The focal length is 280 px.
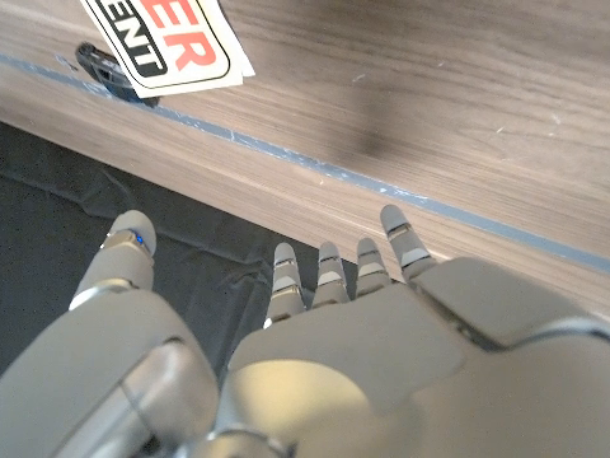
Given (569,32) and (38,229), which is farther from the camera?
(38,229)

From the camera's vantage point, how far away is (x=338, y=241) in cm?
43.1

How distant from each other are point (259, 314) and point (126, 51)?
375 mm

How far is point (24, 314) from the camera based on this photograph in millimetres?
489

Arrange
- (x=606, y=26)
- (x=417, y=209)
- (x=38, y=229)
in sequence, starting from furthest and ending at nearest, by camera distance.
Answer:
(x=38, y=229), (x=417, y=209), (x=606, y=26)

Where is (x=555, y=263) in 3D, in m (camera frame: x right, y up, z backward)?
(0.221, -0.029, -0.271)

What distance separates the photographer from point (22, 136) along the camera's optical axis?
0.605m

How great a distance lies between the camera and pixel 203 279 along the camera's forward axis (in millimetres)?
492

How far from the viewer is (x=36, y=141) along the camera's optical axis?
23.62 inches

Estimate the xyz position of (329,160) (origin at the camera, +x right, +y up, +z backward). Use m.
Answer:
(0.021, 0.055, -0.253)

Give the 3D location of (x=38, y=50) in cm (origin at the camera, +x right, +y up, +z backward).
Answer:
(-26.8, 16.5, -26.6)

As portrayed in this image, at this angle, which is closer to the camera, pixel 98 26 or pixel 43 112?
pixel 98 26

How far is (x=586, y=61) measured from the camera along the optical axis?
127mm

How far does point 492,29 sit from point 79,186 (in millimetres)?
707

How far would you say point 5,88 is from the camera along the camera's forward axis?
394mm

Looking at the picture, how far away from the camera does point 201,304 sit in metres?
0.478

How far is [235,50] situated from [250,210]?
300 millimetres

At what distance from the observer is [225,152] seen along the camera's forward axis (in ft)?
1.017

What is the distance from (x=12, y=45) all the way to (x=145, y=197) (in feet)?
0.967

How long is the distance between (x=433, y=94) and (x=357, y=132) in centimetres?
5.7

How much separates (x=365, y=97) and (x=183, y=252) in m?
0.436

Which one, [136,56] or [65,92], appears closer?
[136,56]

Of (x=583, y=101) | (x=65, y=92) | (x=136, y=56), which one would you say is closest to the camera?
(x=583, y=101)
